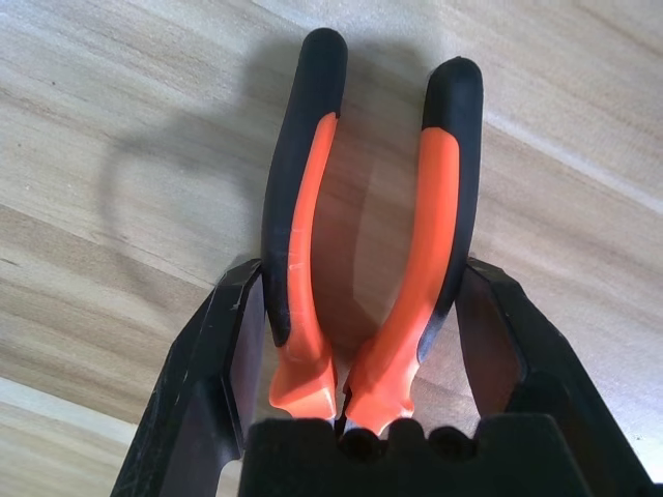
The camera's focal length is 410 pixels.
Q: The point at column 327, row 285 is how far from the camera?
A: 126mm
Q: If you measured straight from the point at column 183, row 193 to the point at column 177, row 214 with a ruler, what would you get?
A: 7mm
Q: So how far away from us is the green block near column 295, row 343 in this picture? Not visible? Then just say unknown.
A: unknown
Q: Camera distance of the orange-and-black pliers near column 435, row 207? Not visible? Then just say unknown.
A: 105mm
